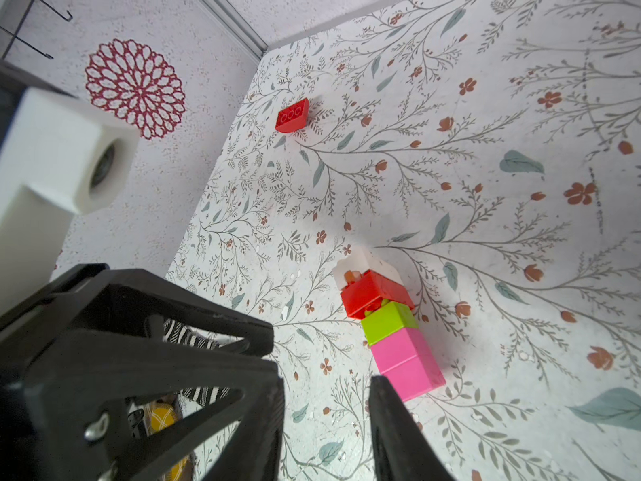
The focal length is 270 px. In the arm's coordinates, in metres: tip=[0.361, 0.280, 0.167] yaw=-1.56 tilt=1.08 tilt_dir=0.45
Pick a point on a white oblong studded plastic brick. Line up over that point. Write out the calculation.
White oblong studded plastic brick: pixel (381, 267)
Spot straight below the gripper: (440, 388)
Error right in the image: about -0.033 m
Error up in the image: about 0.085 m
Image right, in the arm's axes = (cos(yaw), sin(yaw)) = (cos(-1.56), sin(-1.56)) = (0.011, -1.000)
Image up, in the arm's axes = (-sin(yaw), cos(yaw)) = (1.000, 0.011)
Move = error right * image right + error up * image up = -0.033 * (0.011, -1.000) + 0.085 * (1.000, 0.011) = (0.085, 0.034) m
New position = tip + move = (0.361, 0.280) + (0.085, 0.034) = (0.446, 0.314) m
Length of the move = sqrt(0.085^2 + 0.034^2) = 0.092 m
Lined up before the move (within 0.02 m)? 0.092 >= 0.02, so no
